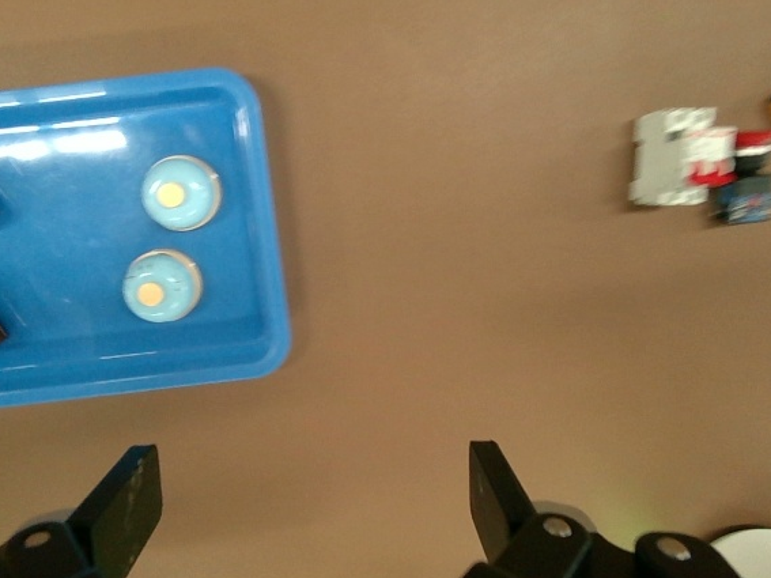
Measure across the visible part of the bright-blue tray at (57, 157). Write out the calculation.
True size ≈ 26.1 cm
Edge pixels: (71, 85), (106, 393)
Size in pixels = √((106 − 71)² + (393 − 85)²) = 310 px
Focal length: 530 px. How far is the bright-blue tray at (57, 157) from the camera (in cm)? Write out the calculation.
Distance from the camera = focal length × true size ÷ size in pixels = 530 × 26.1 ÷ 310 = 44.6 cm
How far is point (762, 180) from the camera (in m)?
0.447
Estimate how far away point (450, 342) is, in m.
0.495
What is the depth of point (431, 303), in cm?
48.7
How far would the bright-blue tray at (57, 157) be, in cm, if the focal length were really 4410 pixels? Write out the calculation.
Distance from the camera = focal length × true size ÷ size in pixels = 4410 × 26.1 ÷ 310 = 371.3 cm
